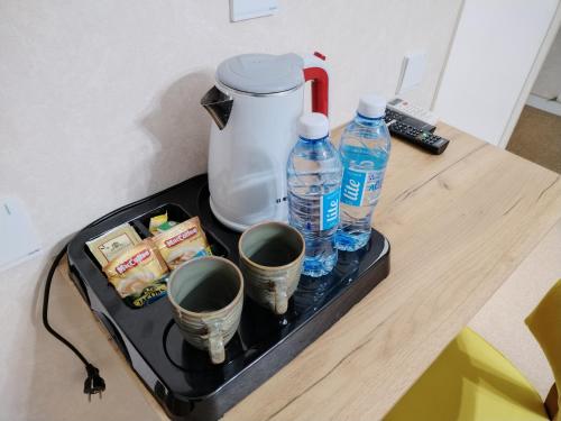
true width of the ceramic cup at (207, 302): 7.8 centimetres
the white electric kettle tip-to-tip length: 22.1 centimetres
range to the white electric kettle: 67.6 centimetres
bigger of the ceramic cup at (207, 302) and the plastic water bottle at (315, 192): The plastic water bottle
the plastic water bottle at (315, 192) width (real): 6.4 centimetres
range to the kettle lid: 67.3 centimetres
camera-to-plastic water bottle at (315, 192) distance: 67.9 centimetres
